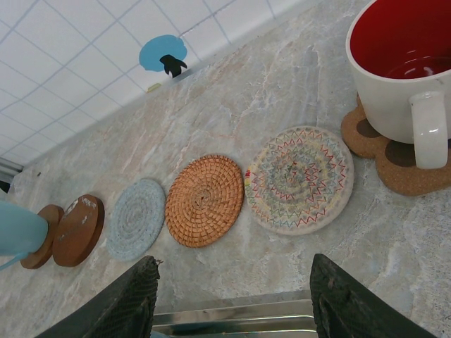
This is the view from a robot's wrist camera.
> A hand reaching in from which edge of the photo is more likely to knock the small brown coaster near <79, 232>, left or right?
left
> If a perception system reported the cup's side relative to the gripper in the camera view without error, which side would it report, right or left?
right
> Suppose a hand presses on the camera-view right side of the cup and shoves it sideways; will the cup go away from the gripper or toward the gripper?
toward the gripper
